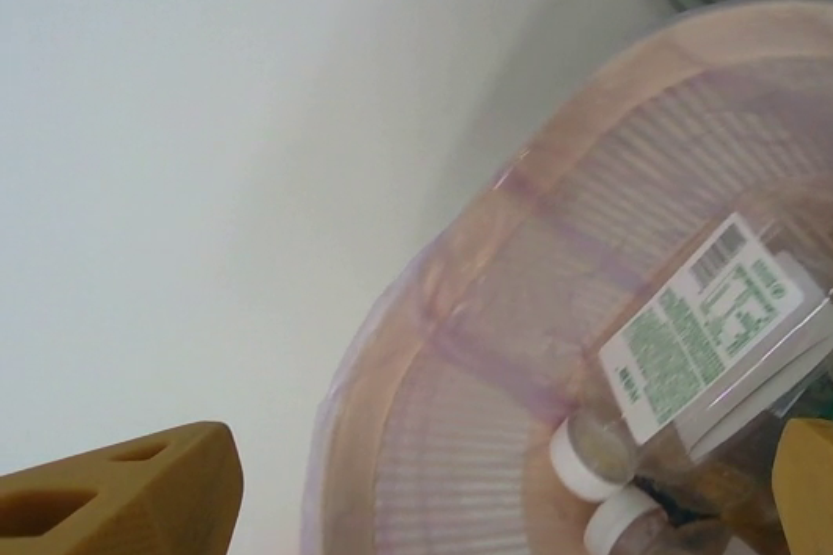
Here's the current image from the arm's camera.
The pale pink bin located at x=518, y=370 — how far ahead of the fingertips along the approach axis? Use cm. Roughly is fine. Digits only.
15
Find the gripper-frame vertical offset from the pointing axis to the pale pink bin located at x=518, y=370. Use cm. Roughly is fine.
11 down
